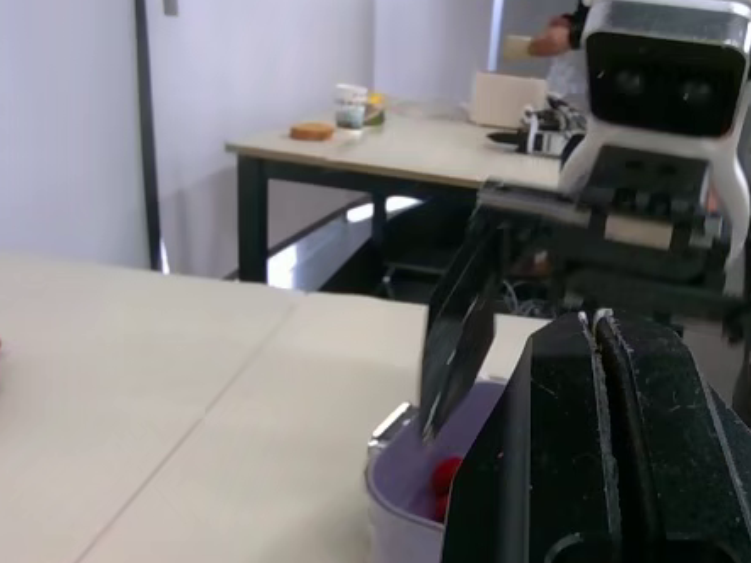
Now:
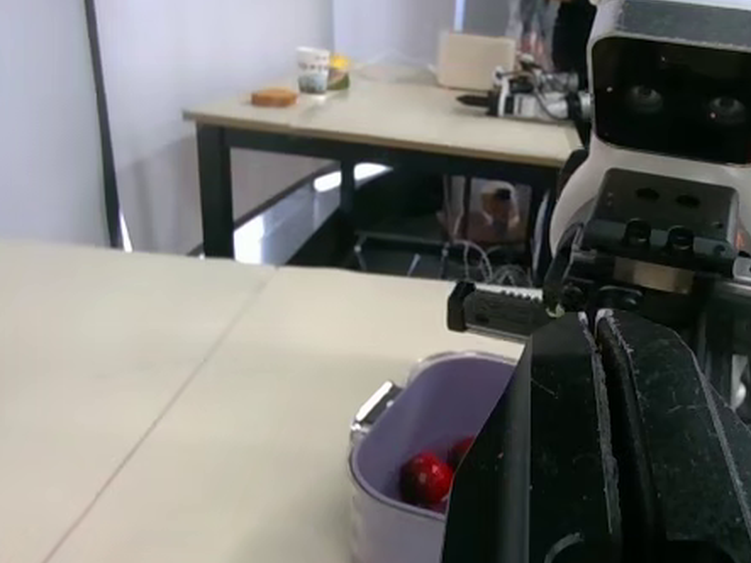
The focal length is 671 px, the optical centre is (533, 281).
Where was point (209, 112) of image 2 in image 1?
[250, 145]
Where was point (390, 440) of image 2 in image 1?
[406, 456]
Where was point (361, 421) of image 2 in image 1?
[378, 437]
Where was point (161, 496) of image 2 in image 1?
[188, 504]
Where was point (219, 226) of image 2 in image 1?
[254, 253]
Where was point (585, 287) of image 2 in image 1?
moved
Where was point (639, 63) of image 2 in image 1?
moved
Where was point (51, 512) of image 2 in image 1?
[86, 515]
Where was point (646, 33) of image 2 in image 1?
moved
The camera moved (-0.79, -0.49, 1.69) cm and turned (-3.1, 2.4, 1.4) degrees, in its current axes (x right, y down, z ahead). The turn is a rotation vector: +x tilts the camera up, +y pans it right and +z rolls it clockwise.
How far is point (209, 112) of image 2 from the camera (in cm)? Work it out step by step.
Same point in image 1: (250, 145)
Lens distortion: small
Without the rotation = (250, 145) rotated by (3.1, -2.4, -1.4) degrees = (209, 111)
Shift in y = 111 - 112 = -1 px, too small to triangulate
Depth by eye: about 111.1 cm
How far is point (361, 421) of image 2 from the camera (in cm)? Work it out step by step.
Same point in image 1: (378, 437)
Lens distortion: small
Without the rotation = (378, 437) rotated by (3.1, -2.4, -1.4) degrees = (353, 405)
Shift in y = 405 - 421 = -16 px
Pixels from centre = 405 - 281 = 124 px
Depth = (focal length * move down - pixels from centre * move ahead) / shift = (671 * (-0.49) - 124 * 1.69) / (-16) = (-328.79 - 209.56) / (-16) = -538.35 / (-16) = 33.6 cm
